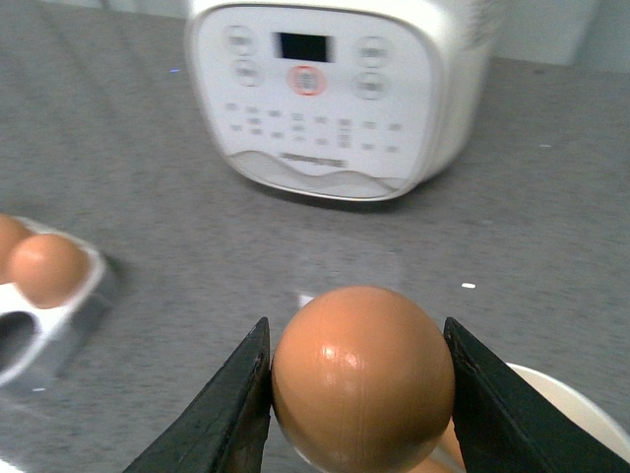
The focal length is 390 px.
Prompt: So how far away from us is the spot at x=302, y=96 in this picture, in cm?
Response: About 22.0 centimeters

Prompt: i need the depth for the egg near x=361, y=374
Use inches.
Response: About 2.9 inches

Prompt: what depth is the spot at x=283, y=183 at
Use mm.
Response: About 285 millimeters

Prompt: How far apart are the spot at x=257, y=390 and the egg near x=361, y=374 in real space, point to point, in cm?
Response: About 2.2 centimeters

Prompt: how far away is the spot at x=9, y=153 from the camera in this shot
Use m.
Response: About 0.379 meters

